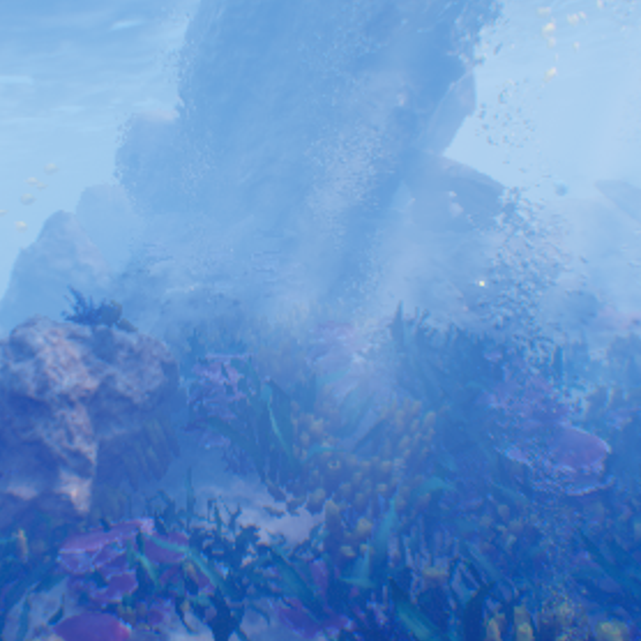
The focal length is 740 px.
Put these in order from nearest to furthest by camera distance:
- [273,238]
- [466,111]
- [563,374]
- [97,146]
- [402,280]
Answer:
[563,374]
[402,280]
[273,238]
[466,111]
[97,146]

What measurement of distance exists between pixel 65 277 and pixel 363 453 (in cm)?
1384

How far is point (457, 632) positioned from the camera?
7.20 m

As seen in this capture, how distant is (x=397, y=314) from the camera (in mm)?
12056

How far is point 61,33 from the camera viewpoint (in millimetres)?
27835

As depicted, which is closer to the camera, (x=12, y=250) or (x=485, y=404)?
(x=485, y=404)

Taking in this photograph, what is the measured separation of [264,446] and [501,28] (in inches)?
1445

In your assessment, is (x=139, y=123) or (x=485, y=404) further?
(x=139, y=123)

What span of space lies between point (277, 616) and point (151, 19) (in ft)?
84.6

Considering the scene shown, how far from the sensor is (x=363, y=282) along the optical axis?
66.6ft

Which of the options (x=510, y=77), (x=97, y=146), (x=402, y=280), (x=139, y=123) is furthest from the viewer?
(x=97, y=146)

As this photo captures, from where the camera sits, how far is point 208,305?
1878 cm

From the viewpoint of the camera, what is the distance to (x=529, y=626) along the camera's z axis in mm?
6846

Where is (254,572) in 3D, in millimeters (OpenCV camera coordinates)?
(-719, 2440, 7804)

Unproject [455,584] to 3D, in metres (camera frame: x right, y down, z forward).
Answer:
(1.35, 2.71, 8.63)

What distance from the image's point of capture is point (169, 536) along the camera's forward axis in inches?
319

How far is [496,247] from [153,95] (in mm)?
32167

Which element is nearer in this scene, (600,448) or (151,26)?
(600,448)

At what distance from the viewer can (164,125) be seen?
82.0 ft

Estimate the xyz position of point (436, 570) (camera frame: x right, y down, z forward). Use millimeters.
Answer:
(1067, 2368, 7931)

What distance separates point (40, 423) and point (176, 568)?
87.0 inches

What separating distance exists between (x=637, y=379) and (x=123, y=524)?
11657 millimetres

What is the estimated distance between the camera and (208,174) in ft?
77.6
